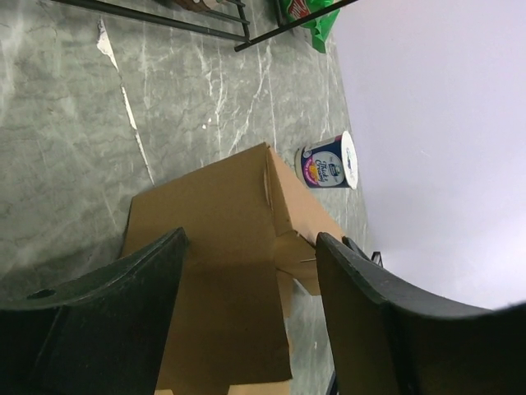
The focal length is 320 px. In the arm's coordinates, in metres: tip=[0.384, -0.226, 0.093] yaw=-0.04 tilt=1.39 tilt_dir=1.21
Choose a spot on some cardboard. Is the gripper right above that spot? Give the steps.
Cardboard: pixel (251, 220)
Going straight down, the gripper lands at: (249, 237)
Offset right in the picture ~ 0.001 m
Offset up in the picture ~ 0.008 m
Picture right, in the arm's axes = (cos(yaw), sin(yaw)) = (cos(-0.04), sin(-0.04)) = (0.999, -0.040)
Picture up, in the arm's axes = (-sin(yaw), cos(yaw)) = (0.040, 0.999)
Move = offset right * picture right + offset up * picture up = 0.001 * (0.999, -0.040) + 0.008 * (0.040, 0.999) = (0.001, 0.008) m
New position = tip + move = (0.384, -0.226) + (0.001, 0.008) = (0.385, -0.218) m
Distance to move = sqrt(0.001**2 + 0.008**2) = 0.008 m
Lined up (within 0.02 m)? 0.008 < 0.02, so yes
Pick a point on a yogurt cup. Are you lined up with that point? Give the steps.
Yogurt cup: pixel (325, 164)
Going straight down, the gripper lands at: (249, 237)
Offset right in the picture ~ 0.215 m
Offset up in the picture ~ 0.132 m
Picture right, in the arm's axes = (cos(yaw), sin(yaw)) = (cos(-0.04), sin(-0.04)) = (0.999, -0.040)
Picture up, in the arm's axes = (-sin(yaw), cos(yaw)) = (0.040, 0.999)
Move = offset right * picture right + offset up * picture up = 0.215 * (0.999, -0.040) + 0.132 * (0.040, 0.999) = (0.220, 0.123) m
New position = tip + move = (0.384, -0.226) + (0.220, 0.123) = (0.604, -0.103) m
Distance to move = sqrt(0.220**2 + 0.123**2) = 0.252 m
Lined up (within 0.02 m)? 0.252 >= 0.02, so no
